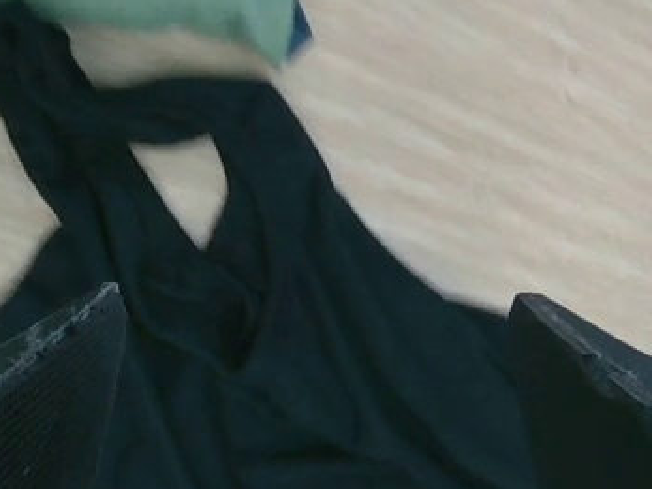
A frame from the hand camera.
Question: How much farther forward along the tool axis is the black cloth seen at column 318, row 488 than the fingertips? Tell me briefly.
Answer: Close to 4.6 centimeters.

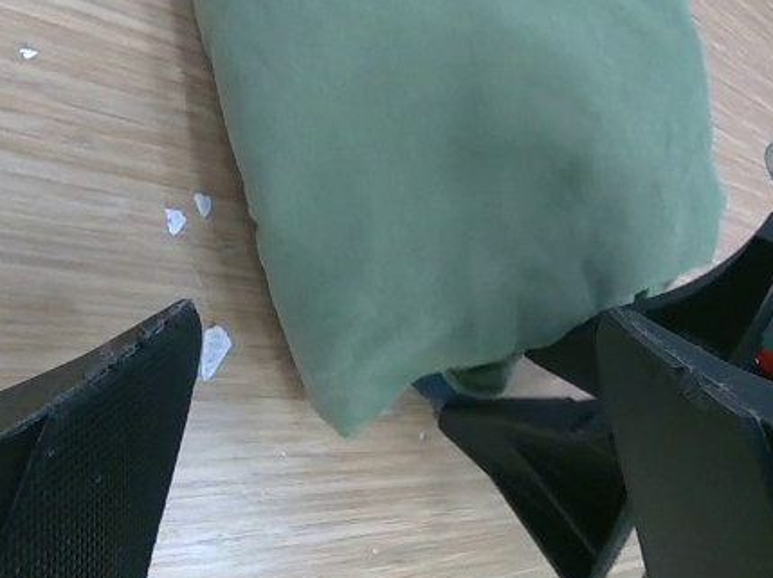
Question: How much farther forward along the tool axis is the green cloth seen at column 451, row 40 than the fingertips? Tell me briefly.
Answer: Close to 12.9 centimeters.

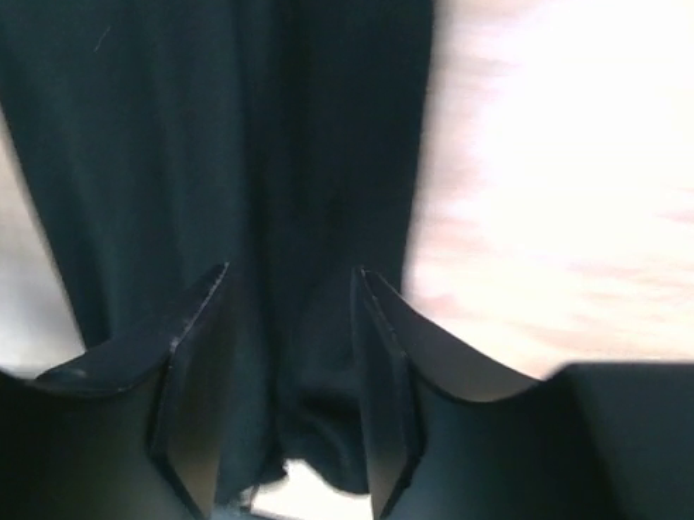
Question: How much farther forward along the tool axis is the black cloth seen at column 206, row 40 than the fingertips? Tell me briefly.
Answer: Close to 6.5 centimeters.

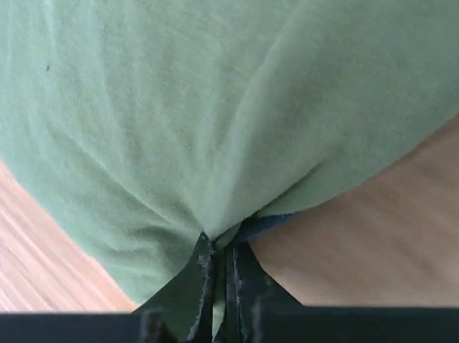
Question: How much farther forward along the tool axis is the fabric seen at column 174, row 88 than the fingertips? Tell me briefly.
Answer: Close to 2.7 centimeters.

